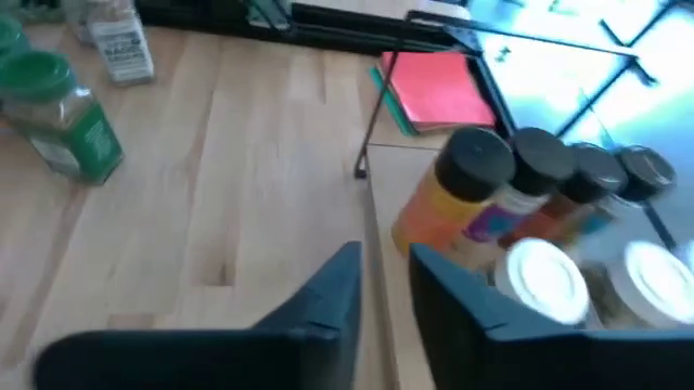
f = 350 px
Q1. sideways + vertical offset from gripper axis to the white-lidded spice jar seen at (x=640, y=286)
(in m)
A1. 0.143m right / 0.055m down

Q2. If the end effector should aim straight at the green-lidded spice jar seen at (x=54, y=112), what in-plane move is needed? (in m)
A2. 0.221m left / 0.025m up

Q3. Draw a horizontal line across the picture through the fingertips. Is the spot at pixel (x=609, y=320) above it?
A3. no

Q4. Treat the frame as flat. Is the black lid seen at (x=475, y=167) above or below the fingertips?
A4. above

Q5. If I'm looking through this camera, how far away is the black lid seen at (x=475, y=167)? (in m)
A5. 0.205m

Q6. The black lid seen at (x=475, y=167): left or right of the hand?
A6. right

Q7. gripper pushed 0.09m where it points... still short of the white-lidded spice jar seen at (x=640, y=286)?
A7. no

